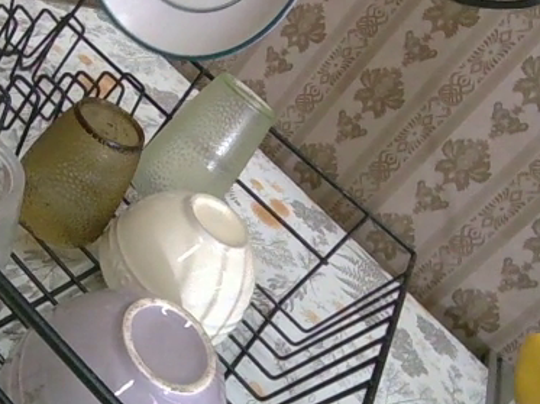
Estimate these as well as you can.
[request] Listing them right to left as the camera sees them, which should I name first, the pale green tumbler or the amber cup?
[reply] the pale green tumbler
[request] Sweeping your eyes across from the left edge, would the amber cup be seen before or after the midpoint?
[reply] before
